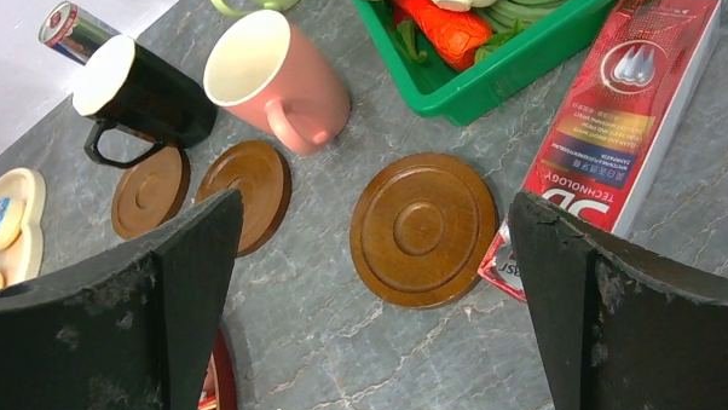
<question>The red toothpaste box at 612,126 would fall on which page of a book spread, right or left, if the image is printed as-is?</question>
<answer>right</answer>
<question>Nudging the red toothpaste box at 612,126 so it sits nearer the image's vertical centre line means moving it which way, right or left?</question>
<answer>left</answer>
